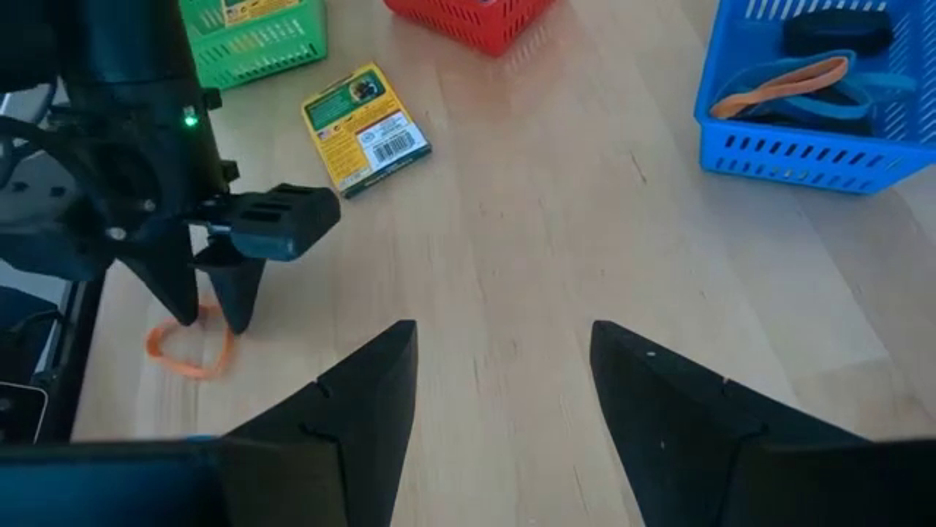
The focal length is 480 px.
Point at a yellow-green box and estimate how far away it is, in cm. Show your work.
Location: (363, 125)
Edge pixels: (319, 154), (402, 105)
Apparent span = sqrt((402 - 319)^2 + (154 - 105)^2) = 96 px
Physical span: about 7.2 cm
Distance = focal length * physical span / apparent span = 480 * 7.2 / 96 = 36.0 cm
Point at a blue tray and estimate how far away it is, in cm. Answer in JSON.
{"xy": [819, 88], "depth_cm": 26.6}
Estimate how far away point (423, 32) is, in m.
0.399
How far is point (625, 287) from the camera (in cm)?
26.8
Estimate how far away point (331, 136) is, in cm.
35.6
